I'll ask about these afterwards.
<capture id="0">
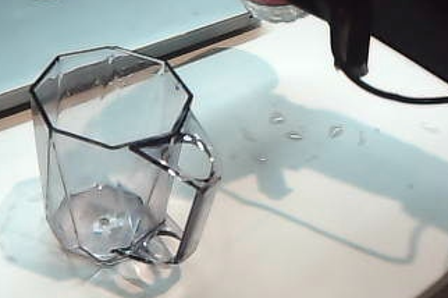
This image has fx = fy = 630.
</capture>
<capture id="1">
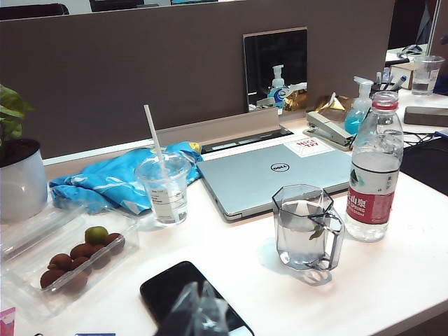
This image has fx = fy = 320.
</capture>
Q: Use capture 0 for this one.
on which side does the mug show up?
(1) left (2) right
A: (1)
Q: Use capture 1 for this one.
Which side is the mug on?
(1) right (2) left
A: (1)
